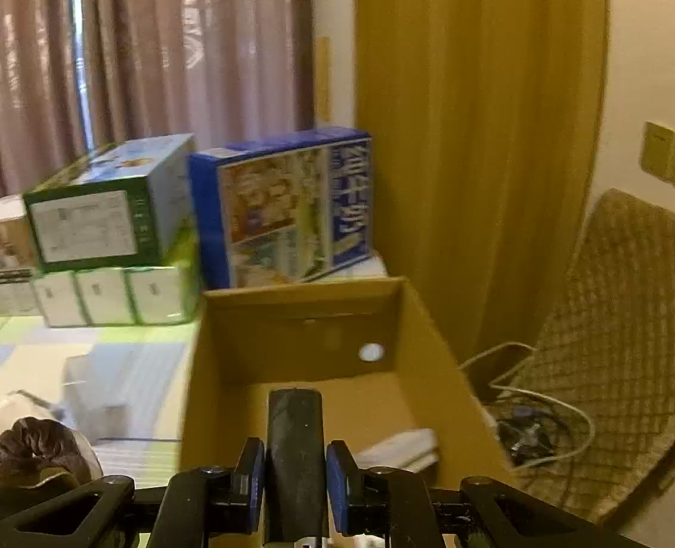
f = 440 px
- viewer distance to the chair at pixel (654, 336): 57.9 centimetres
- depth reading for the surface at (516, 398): 92.4 centimetres
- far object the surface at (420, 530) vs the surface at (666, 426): the surface at (666, 426)
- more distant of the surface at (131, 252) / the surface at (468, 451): the surface at (131, 252)
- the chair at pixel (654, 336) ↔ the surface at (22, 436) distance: 77.6 centimetres
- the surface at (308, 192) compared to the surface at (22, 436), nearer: the surface at (22, 436)
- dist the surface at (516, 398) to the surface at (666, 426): 43.3 centimetres
